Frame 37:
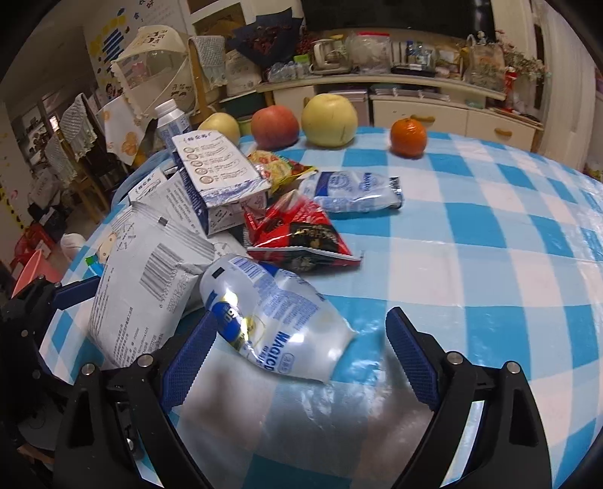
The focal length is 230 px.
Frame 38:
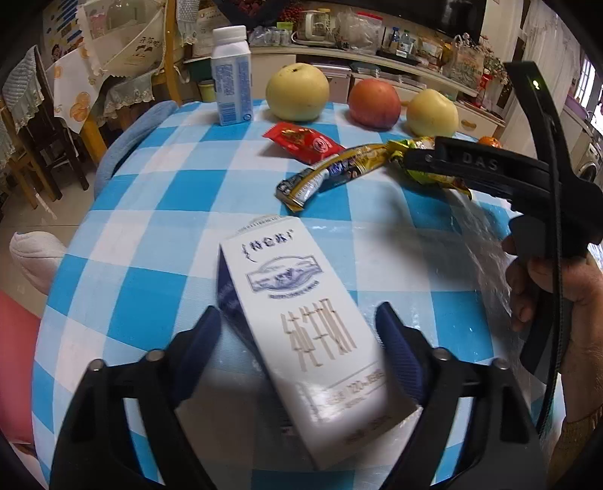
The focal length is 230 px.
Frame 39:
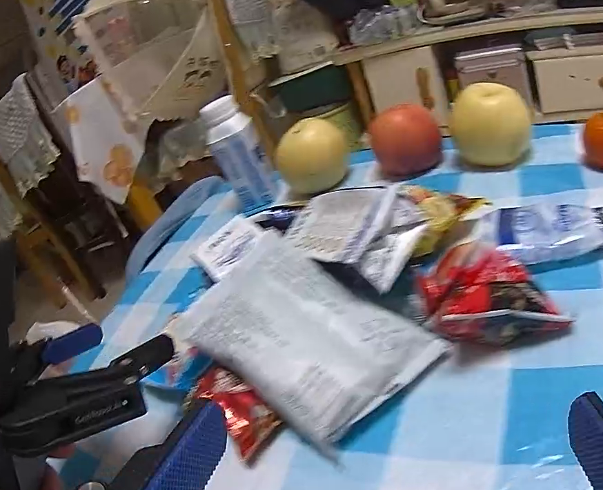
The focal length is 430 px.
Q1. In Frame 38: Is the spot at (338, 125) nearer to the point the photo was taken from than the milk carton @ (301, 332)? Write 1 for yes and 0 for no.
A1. 0

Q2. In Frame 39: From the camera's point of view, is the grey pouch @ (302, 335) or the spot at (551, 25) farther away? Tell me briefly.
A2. I'd go with the spot at (551, 25).

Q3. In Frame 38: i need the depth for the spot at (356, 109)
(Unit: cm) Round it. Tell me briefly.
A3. Estimated at 26 cm.

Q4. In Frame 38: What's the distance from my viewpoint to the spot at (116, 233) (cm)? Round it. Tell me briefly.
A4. Maybe 16 cm.

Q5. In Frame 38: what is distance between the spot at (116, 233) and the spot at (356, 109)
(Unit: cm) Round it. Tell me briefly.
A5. It's about 31 cm.

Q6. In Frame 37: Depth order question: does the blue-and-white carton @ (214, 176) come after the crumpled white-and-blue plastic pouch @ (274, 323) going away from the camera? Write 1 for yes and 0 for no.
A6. 1

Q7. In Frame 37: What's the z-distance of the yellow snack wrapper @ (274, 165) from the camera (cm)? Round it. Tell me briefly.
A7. The camera is 23 cm from the yellow snack wrapper @ (274, 165).

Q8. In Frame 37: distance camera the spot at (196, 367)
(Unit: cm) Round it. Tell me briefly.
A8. 8 cm from the camera.

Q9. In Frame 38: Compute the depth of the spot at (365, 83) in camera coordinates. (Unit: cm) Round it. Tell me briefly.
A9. 24 cm or so.

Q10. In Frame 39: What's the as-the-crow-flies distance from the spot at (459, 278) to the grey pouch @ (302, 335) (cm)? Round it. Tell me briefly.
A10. It comes to 9 cm.

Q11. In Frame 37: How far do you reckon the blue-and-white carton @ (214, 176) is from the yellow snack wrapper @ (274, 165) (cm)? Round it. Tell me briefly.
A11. 8 cm

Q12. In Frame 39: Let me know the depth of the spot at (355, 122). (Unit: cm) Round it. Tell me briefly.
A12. 159 cm, roughly.

